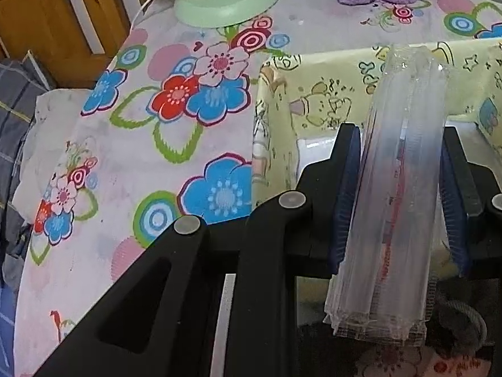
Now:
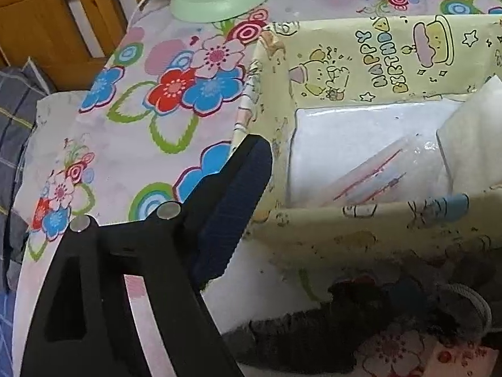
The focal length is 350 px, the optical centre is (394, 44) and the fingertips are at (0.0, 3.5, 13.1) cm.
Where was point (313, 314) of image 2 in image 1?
[317, 326]
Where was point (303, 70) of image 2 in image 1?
[304, 102]
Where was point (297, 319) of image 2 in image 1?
[304, 331]
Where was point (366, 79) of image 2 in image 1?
[368, 108]
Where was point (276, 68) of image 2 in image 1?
[278, 104]
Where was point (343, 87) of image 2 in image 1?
[345, 117]
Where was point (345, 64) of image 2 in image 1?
[347, 95]
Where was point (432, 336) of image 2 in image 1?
[430, 348]
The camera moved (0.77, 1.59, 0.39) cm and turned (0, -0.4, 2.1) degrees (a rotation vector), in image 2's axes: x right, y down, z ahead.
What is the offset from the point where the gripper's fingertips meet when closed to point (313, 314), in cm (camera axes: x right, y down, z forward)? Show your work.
Match in image 1: (317, 326)
Lens distortion: too large to triangulate
Estimated depth ≈ 13.8 cm
Right of the camera ≈ -4.2 cm
Down from the camera ≈ 14.0 cm
From the fingertips = (right, down, depth) − fingertips = (-4.2, 14.0, 13.8) − (0.0, 3.5, 13.1) = (-4.2, 10.5, 0.7) cm
Between the fingers? no
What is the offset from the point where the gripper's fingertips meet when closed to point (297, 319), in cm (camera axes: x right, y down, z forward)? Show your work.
Match in image 1: (304, 331)
Lens distortion: too large to triangulate
Estimated depth ≈ 13.5 cm
Right of the camera ≈ -5.0 cm
Down from the camera ≈ 14.3 cm
From the fingertips = (right, down, depth) − fingertips = (-5.0, 14.3, 13.5) − (0.0, 3.5, 13.1) = (-5.0, 10.8, 0.4) cm
Between the fingers? no
